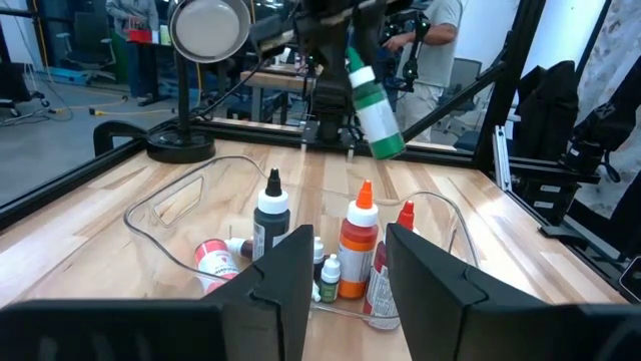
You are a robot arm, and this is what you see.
| distance, fingertips to the green bottle | 0.252 meters |
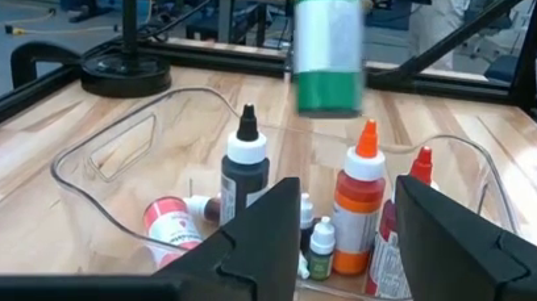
| distance, fingertips to the tray near (99, 151) | 0.422 meters |
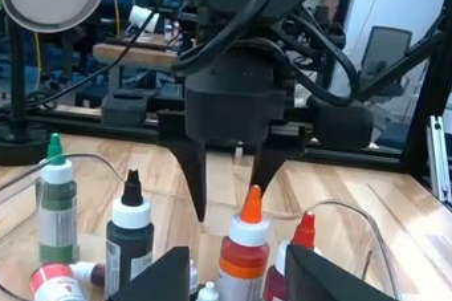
| distance, fingertips to the green-capped bottle near (55, 202) | 0.290 meters |
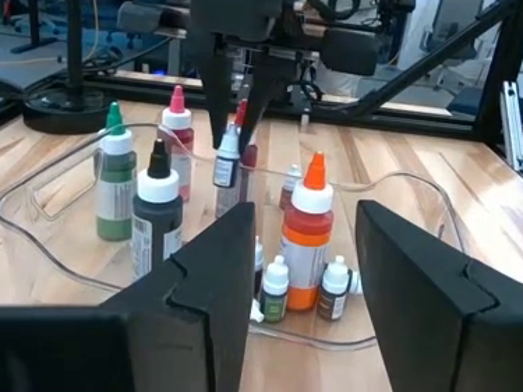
| distance, fingertips to the bottle near (226, 159) | 0.236 meters |
